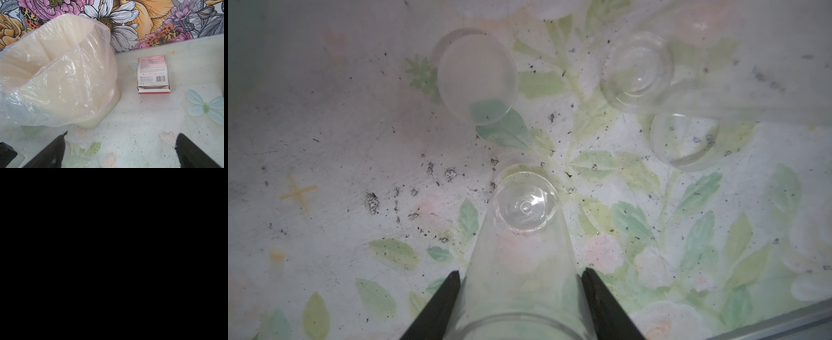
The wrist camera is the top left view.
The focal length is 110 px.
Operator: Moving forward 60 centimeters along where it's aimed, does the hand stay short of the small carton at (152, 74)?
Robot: No
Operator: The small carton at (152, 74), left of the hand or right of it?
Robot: Right
